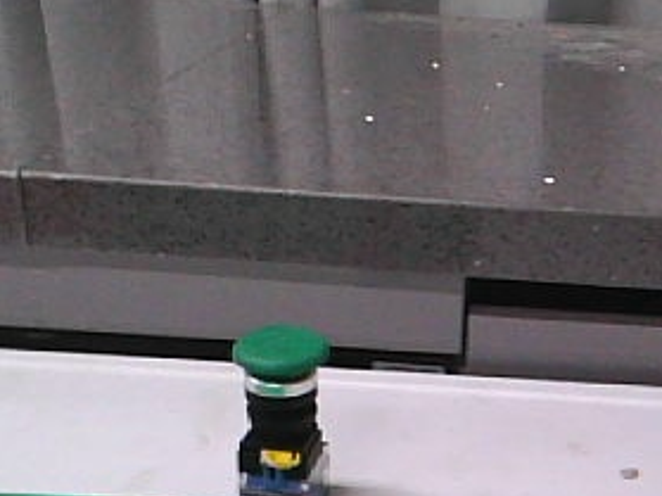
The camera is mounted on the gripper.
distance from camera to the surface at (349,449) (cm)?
55.4 cm.

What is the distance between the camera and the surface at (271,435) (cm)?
48.1 cm.

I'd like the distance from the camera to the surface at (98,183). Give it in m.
0.623 m.

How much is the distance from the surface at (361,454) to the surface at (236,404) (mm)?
82 mm.

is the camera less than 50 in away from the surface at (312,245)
Yes.

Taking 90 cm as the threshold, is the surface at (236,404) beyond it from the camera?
No.

